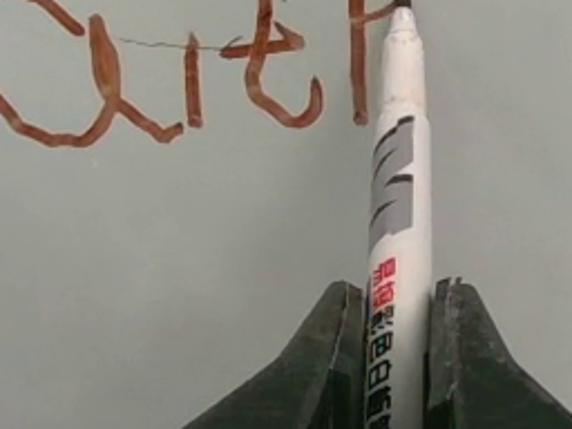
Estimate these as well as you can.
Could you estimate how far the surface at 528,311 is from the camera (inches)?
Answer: Depth: 9.1 inches.
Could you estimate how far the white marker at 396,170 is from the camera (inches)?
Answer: Depth: 6.2 inches.
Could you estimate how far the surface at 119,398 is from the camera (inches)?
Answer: Depth: 10.4 inches.
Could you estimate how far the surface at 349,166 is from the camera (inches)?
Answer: Depth: 8.5 inches.
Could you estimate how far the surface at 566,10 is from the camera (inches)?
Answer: Depth: 7.5 inches.
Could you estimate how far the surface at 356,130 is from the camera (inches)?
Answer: Depth: 8.3 inches.
